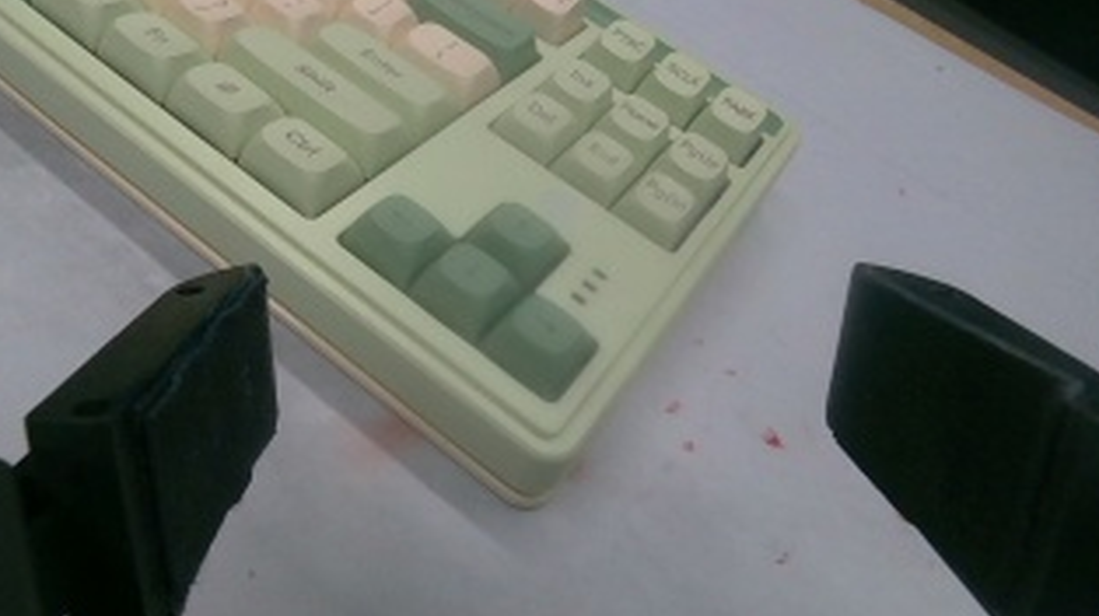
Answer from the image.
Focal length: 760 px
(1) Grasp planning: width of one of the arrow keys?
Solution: Approximately 1.7 cm.
